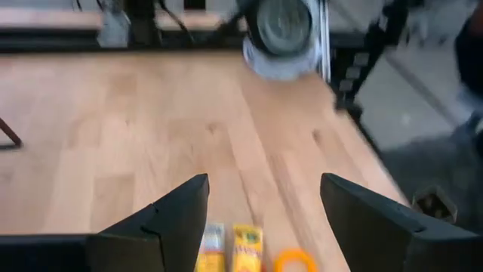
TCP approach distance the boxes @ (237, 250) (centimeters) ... 10
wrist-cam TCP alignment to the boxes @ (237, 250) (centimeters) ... left by 2, down by 14
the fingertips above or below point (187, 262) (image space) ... above
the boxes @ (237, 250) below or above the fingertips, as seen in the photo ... below
